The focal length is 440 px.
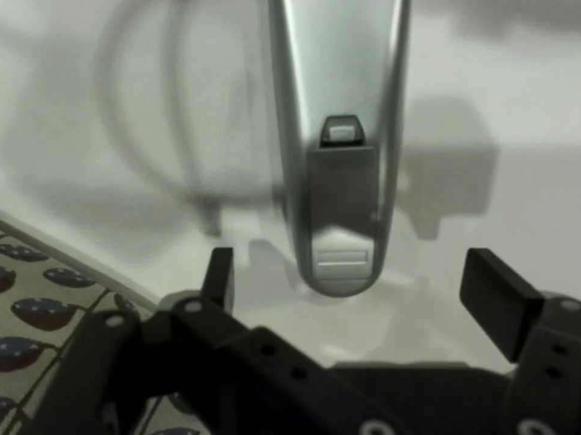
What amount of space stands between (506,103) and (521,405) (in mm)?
134

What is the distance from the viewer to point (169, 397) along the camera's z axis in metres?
0.167

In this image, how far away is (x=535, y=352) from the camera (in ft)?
0.310

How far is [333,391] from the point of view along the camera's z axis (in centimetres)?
7.8

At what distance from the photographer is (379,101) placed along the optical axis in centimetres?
16.1

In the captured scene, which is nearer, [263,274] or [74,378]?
[74,378]

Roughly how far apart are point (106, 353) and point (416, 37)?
0.486ft

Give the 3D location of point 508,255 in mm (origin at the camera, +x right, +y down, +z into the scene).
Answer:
(96, 17, 204)

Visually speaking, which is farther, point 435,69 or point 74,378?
point 435,69

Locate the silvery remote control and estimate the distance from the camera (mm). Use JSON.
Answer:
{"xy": [341, 169], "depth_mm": 161}

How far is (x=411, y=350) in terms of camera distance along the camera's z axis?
22.2 cm

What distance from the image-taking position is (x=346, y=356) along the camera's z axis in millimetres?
221

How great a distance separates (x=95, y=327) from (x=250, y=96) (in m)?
0.104

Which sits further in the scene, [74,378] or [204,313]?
[204,313]

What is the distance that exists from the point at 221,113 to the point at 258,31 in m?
0.033

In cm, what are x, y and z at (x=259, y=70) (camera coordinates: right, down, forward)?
(-1.2, -5.6, 16.7)

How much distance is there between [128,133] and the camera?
0.171m

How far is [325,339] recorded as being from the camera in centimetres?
21.5
